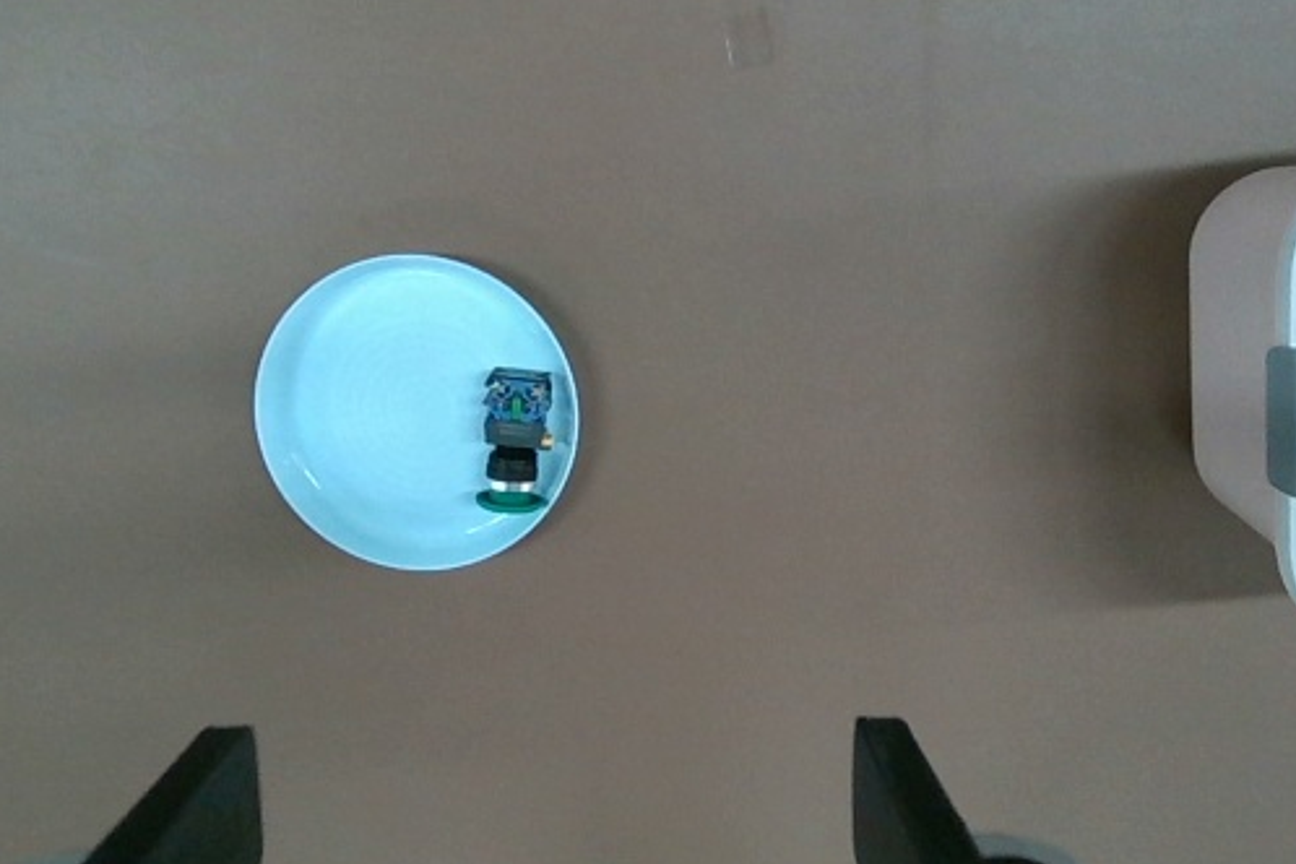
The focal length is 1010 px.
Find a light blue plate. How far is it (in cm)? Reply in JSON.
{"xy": [376, 365], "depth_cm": 57.6}
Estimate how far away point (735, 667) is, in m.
0.61
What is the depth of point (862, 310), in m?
0.57
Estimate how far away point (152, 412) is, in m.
0.59
